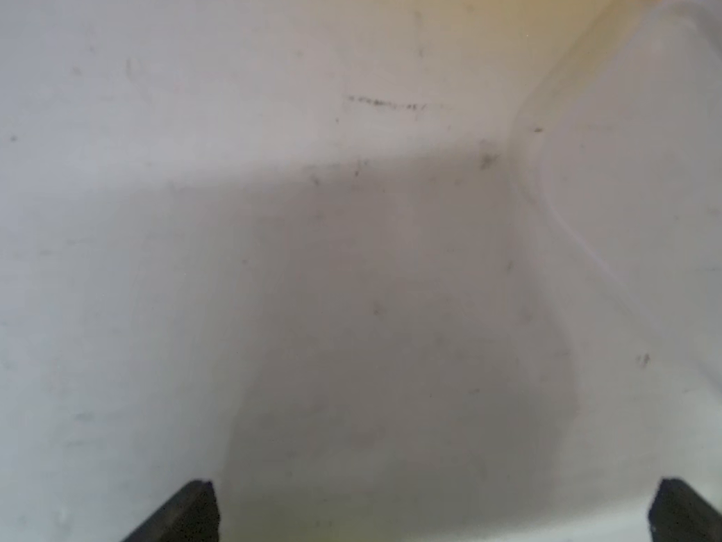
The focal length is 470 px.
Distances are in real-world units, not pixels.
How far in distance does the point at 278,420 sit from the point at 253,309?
24 millimetres

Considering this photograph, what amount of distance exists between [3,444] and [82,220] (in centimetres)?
4.4

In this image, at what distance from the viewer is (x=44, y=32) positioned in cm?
10.7

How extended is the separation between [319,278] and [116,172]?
48 mm

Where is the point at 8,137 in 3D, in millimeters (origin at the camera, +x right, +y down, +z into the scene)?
(-71, -26, 107)

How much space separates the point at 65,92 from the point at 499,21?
99 millimetres

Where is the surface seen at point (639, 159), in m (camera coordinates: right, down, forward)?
(0.075, -0.028, 0.114)

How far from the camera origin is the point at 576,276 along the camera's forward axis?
114mm

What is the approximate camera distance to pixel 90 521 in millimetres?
111

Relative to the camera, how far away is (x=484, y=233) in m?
0.113

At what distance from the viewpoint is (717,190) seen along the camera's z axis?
115 millimetres

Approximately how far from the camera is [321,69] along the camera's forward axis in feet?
0.360

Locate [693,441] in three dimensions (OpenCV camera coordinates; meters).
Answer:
(0.091, 0.044, 0.117)

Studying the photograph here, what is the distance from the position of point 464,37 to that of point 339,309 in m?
0.070

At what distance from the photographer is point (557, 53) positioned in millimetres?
112

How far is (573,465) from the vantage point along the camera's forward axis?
0.116 m

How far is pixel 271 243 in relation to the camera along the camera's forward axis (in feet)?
0.363

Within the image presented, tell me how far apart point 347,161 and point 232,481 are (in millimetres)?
71
